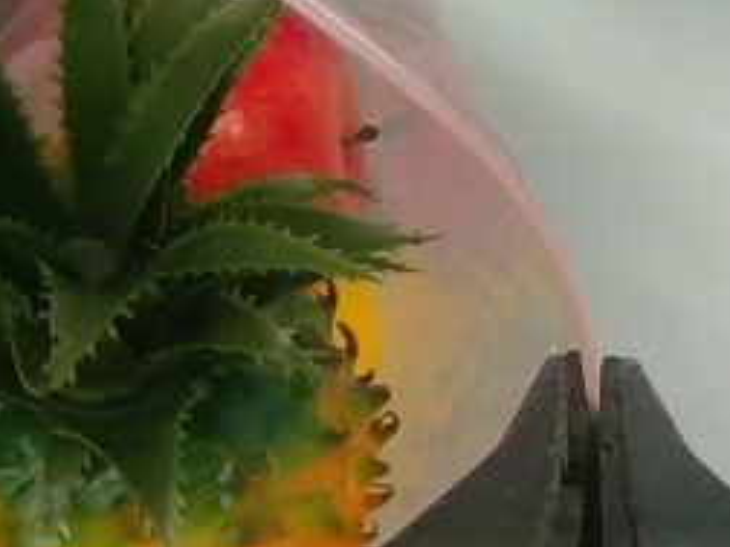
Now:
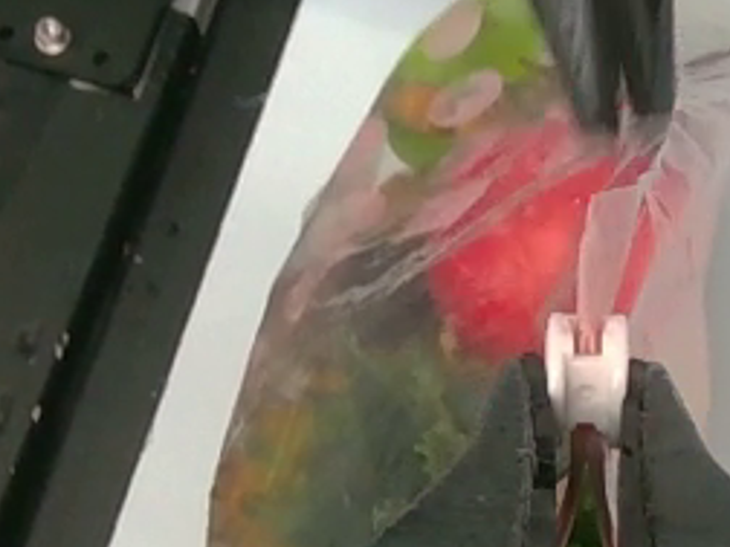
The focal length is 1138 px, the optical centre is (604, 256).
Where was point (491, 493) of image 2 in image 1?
on the gripper
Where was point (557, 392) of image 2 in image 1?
moved
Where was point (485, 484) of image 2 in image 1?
on the gripper
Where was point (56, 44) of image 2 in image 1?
out of view
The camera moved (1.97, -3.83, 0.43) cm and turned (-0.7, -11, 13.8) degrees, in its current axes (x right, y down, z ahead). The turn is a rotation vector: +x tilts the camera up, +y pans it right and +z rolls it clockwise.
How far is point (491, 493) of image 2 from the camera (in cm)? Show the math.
Match in image 1: it moves with the camera, so can't triangulate
Depth by eye ≈ 9.8 cm
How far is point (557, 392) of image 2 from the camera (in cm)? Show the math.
Match in image 1: it moved, so can't triangulate
Depth by eye ≈ 13.0 cm
